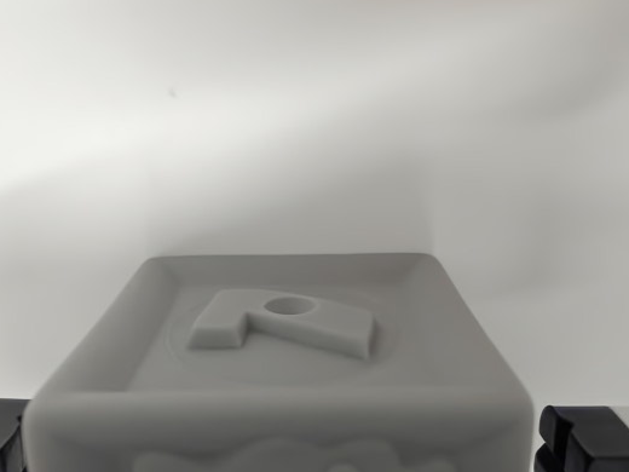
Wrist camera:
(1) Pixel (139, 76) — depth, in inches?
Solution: 4.2
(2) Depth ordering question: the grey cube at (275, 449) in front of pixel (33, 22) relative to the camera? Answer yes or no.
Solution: Yes.
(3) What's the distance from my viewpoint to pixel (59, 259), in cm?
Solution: 11.6
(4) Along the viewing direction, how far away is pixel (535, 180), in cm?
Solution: 11.2
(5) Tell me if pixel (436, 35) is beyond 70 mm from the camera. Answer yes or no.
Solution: Yes.
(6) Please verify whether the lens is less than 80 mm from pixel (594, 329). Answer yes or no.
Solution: No.
